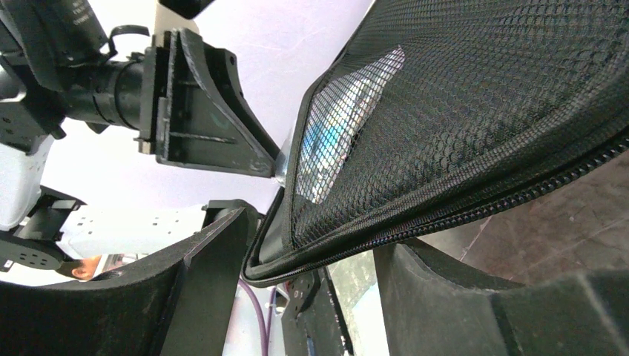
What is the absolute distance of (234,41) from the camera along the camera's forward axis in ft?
2.054

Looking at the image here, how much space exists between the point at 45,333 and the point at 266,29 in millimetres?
663

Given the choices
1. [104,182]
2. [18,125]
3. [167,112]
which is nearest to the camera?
[167,112]

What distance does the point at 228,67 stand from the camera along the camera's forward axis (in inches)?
10.77

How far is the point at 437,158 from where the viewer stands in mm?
100

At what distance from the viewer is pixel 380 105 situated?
145mm

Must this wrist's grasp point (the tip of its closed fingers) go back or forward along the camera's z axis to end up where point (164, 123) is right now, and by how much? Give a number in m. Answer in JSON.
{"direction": "forward", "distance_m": 0.085}

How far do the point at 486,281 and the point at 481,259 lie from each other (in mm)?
162

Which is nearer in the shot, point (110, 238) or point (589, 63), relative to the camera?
point (589, 63)

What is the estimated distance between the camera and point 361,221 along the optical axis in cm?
11.4

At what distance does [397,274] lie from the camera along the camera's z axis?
99 mm

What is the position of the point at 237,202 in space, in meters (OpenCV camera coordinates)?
(-0.121, 0.037, 0.469)

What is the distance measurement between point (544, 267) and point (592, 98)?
5.30 inches

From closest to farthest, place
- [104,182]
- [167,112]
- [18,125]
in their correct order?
[167,112]
[18,125]
[104,182]

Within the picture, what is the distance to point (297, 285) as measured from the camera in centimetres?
45.9

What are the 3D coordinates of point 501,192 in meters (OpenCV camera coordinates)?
(0.051, 0.004, 0.090)

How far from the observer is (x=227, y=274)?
0.119 metres

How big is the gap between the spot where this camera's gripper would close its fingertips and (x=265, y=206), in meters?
0.662

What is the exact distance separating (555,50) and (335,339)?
12.88 inches

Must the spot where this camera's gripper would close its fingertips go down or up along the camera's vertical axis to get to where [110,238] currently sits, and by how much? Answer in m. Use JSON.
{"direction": "down", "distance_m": 0.065}

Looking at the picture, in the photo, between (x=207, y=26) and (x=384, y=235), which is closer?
(x=384, y=235)

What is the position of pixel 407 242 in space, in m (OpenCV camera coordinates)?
(0.027, 0.021, 0.100)

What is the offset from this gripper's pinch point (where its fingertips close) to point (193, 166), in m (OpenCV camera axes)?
(-0.093, -0.027, 0.101)

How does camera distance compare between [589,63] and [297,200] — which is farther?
[297,200]

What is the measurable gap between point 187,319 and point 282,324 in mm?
426

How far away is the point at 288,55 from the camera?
0.654 m

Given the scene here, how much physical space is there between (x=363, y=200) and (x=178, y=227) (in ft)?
1.260
